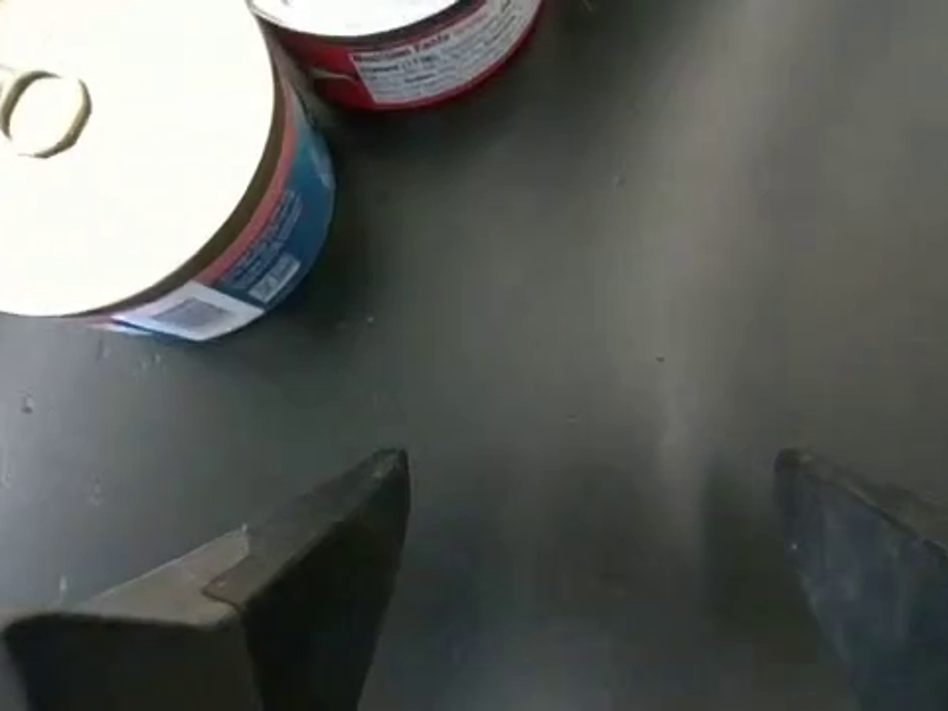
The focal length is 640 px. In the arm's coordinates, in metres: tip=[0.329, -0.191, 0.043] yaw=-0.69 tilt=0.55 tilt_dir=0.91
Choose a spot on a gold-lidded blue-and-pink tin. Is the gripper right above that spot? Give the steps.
Gold-lidded blue-and-pink tin: pixel (87, 158)
Going straight down, the gripper lands at: (583, 478)
Gap right in the picture: about -0.098 m
Gap up in the picture: about 0.061 m
Picture right, in the arm's axes = (cos(yaw), sin(yaw)) = (cos(-0.69), sin(-0.69)) = (0.771, -0.637)
Picture up, in the arm's axes = (-sin(yaw), cos(yaw)) = (0.637, 0.771)
Move = gap right * picture right + gap up * picture up = -0.098 * (0.771, -0.637) + 0.061 * (0.637, 0.771) = (-0.037, 0.109) m
Goal = tip + move = (0.329, -0.191) + (-0.037, 0.109) = (0.292, -0.082) m
Length of the move = sqrt((-0.037)^2 + 0.109^2) = 0.115 m
Lined up (within 0.02 m)? 0.115 >= 0.02, so no
